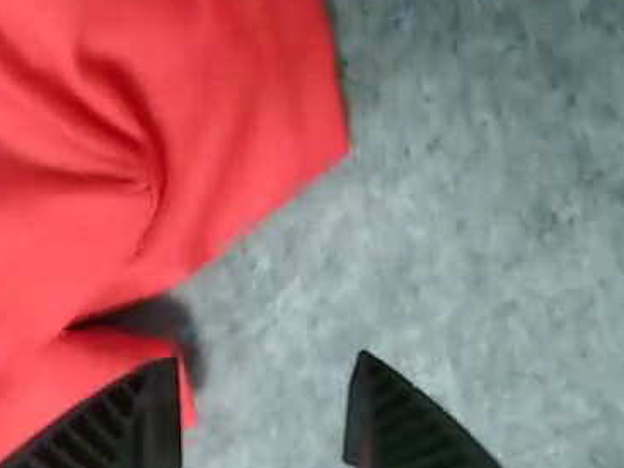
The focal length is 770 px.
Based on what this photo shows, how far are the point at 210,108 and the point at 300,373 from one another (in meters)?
0.08

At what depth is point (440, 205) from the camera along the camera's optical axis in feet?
0.63

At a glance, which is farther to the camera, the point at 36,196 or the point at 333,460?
the point at 333,460

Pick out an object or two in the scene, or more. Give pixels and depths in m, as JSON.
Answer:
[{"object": "crumpled red shirt", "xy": [19, 230], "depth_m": 0.165}]

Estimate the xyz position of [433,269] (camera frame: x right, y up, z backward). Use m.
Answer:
(0.030, -0.009, -0.197)

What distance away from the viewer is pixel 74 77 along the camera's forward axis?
16.8 centimetres

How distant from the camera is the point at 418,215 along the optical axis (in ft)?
0.64

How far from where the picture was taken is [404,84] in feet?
0.61

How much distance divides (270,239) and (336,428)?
0.184ft

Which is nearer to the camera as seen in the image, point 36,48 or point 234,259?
point 36,48

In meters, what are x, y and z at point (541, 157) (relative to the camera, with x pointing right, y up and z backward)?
(0.054, 0.018, -0.191)

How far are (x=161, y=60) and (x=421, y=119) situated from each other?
0.06 metres

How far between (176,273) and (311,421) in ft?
0.19

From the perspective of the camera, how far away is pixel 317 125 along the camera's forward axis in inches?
7.08

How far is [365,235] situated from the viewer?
195 millimetres

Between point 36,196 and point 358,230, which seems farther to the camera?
point 358,230

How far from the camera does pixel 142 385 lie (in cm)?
12.4

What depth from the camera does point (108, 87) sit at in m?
0.17
